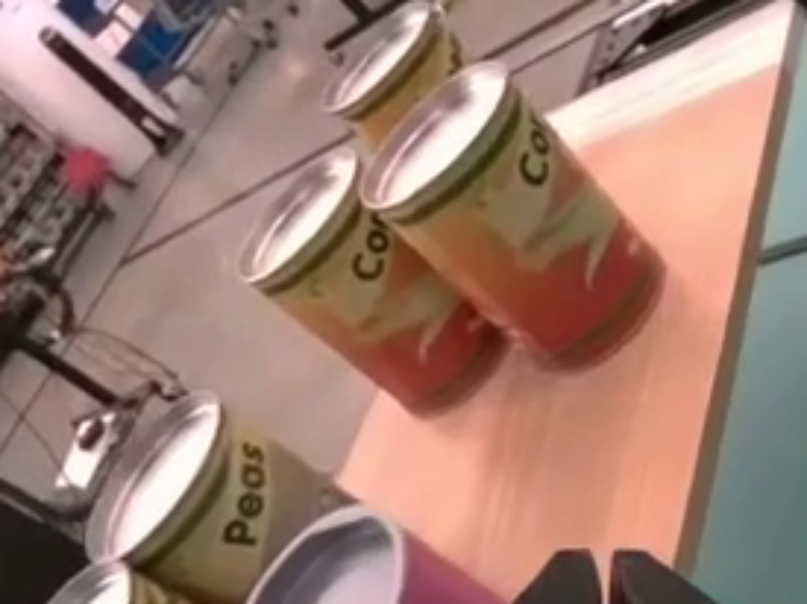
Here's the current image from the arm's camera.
Operator: In this picture, how far from the camera is the can at (485, 192)? [millimetres] Roughly is fine. Tell me briefly.
Robot: 314 millimeters, roughly.
Operator: How long do you think the can at (485, 192) is? [millimetres] Roughly is fine. Tell me briefly.
Robot: Roughly 114 millimeters.
Operator: How wide is the can at (485, 192), for grasping purposes? [millimetres] Roughly is fine. Answer in a sentence.
Robot: My estimate is 60 millimeters.
